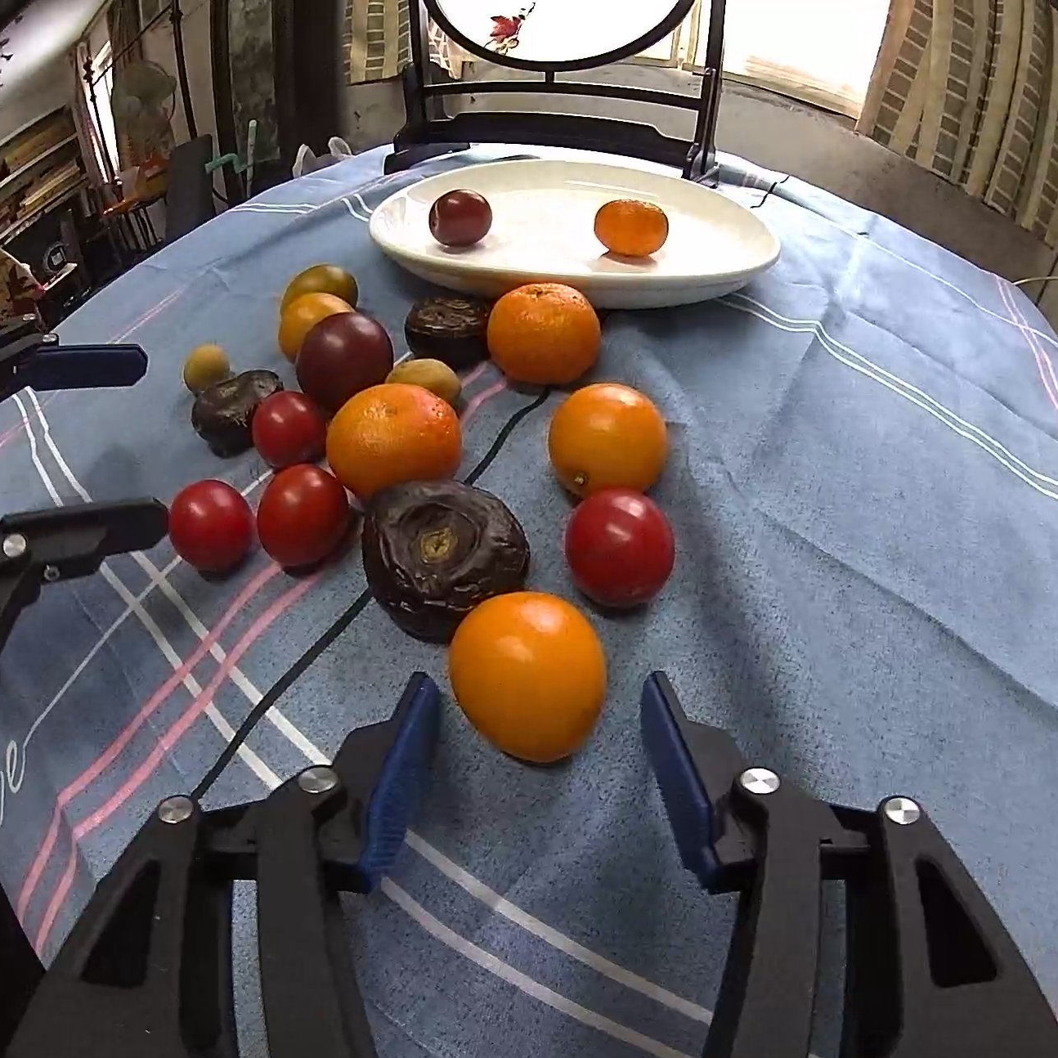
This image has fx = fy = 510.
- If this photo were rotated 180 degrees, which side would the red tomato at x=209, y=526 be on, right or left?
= right
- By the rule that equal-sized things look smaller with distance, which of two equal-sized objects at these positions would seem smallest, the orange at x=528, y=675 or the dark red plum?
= the dark red plum
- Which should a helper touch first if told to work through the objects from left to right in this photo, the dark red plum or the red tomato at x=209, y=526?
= the red tomato
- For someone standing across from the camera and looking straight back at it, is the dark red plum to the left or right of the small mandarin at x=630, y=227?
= right
